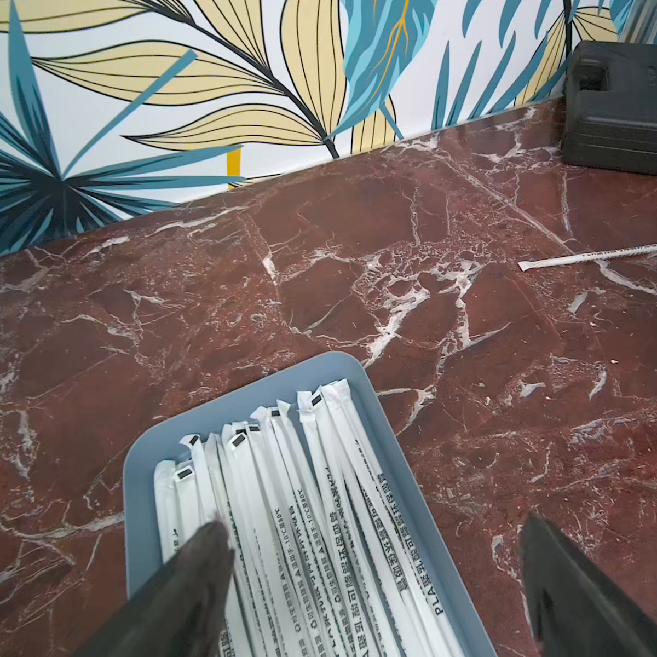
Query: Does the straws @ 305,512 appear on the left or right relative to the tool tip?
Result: left
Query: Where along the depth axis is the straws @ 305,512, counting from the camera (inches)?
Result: about 10.6 inches
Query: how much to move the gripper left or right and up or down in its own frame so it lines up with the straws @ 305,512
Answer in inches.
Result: left: 2.0 inches; down: 5.8 inches
